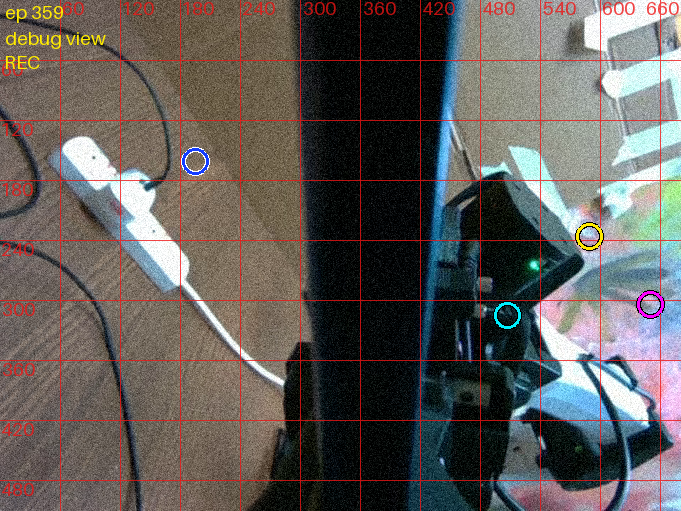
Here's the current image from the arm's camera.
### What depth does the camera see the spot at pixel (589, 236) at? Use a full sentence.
The spot at pixel (589, 236) appears at a camera distance of 98.6 centimeters.

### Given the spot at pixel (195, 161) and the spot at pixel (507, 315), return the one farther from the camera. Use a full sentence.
In terms of distance to the camera, between the spot at pixel (195, 161) and the spot at pixel (507, 315) the larger belongs to the spot at pixel (195, 161).

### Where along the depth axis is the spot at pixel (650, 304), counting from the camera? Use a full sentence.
Along the camera's viewing axis, the spot at pixel (650, 304) is 107.1 centimeters out.

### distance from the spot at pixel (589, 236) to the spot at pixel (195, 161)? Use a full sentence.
Taking depth into account, the spot at pixel (589, 236) and the spot at pixel (195, 161) are 83.1 centimeters apart.

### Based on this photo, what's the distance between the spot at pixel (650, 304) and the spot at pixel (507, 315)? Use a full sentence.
The estimated distance from the spot at pixel (507, 315) to the spot at pixel (650, 304) is 103.8 centimeters.

